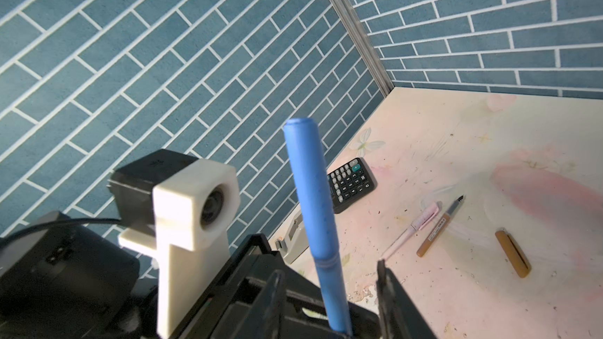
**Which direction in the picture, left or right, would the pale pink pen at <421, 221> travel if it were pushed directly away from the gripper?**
right

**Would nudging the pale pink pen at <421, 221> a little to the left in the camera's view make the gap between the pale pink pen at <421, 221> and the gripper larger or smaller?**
smaller

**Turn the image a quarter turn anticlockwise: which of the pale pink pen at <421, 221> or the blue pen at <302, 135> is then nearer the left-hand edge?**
the blue pen

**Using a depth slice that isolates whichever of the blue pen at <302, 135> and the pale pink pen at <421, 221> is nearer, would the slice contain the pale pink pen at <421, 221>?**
no

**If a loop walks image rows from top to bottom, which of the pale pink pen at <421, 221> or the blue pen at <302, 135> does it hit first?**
the blue pen

